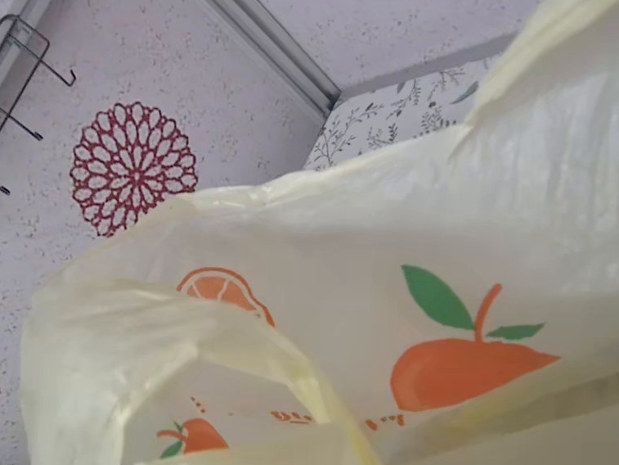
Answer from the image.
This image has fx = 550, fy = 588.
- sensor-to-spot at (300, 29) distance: 73.7 cm.
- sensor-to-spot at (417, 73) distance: 67.3 cm.
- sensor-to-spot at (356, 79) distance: 77.2 cm.
